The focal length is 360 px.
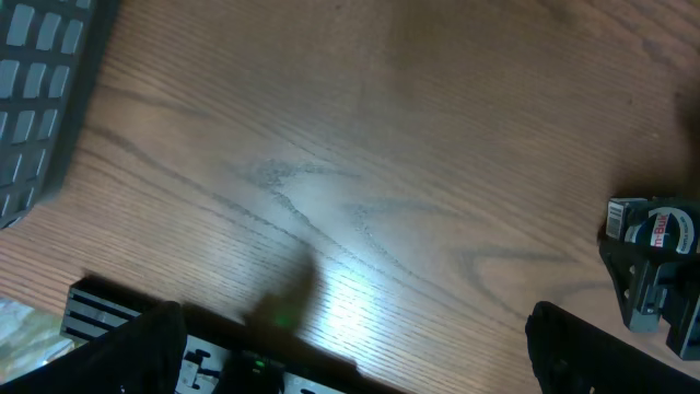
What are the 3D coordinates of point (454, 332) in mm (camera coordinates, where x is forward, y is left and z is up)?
(358, -103, -136)

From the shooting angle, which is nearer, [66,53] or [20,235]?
[66,53]

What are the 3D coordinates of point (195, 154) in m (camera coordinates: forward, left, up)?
(0.331, 0.147, 0.040)

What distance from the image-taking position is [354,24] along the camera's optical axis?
0.300 m

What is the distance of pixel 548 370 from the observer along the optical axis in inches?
3.22

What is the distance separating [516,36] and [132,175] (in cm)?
36.9

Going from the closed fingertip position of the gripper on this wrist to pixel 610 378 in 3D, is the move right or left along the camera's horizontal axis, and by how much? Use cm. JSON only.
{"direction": "right", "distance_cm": 4.8}

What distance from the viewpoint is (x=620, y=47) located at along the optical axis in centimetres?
29.4

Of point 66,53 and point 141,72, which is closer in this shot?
point 66,53

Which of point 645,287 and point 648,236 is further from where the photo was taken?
point 648,236

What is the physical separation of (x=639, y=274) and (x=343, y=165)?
0.787 feet

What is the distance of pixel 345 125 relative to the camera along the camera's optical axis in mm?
318

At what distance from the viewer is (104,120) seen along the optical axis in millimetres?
328

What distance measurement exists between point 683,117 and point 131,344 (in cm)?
41.6

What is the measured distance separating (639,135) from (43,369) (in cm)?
40.2

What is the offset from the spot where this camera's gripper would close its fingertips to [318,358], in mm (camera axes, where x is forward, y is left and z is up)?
(276, 34, -135)

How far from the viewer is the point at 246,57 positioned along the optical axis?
1.017ft

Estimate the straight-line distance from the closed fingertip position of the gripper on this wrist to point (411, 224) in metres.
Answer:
0.247

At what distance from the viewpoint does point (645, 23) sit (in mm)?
289

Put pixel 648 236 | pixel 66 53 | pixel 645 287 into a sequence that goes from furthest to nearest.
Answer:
1. pixel 648 236
2. pixel 66 53
3. pixel 645 287

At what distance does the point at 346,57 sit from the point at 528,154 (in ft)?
0.601

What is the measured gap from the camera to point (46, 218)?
35.2 cm

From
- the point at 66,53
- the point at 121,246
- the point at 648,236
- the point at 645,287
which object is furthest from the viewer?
the point at 121,246

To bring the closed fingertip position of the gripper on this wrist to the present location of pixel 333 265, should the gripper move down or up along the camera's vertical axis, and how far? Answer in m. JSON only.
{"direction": "down", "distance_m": 0.032}

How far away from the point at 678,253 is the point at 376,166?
0.754 feet

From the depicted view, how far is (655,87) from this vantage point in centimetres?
29.9

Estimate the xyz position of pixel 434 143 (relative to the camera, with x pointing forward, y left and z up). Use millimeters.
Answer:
(318, -74, 48)
